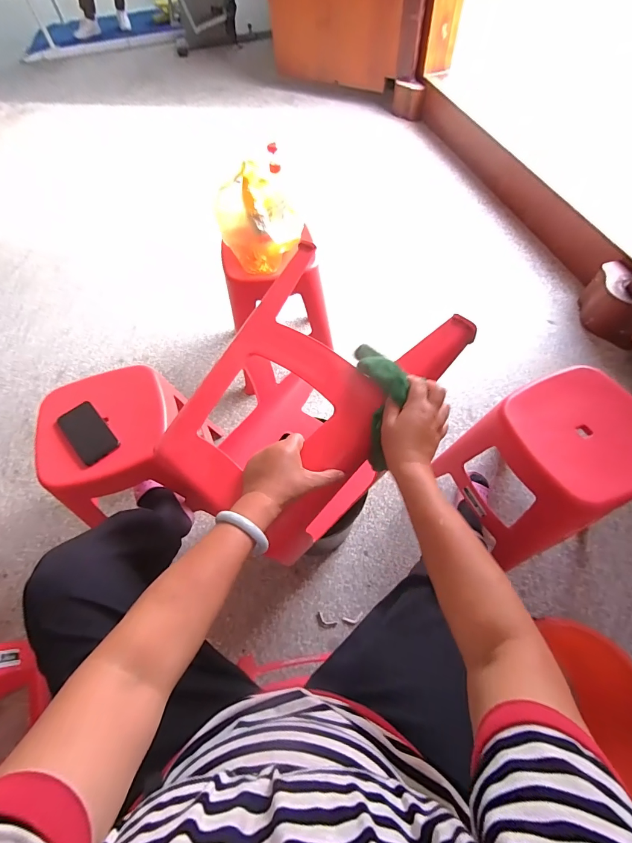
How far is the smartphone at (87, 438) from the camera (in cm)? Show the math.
Edge pixels: (71, 409), (104, 458)
Physical span parallel to the image plane ≈ 13.6 cm
Span in the image = sqrt((104 - 71)^2 + (458 - 409)^2) = 59 px
Focal length ≈ 360 px
Depth = focal length * physical span / span in the image = 360 * 13.6 / 59 = 83.0 cm
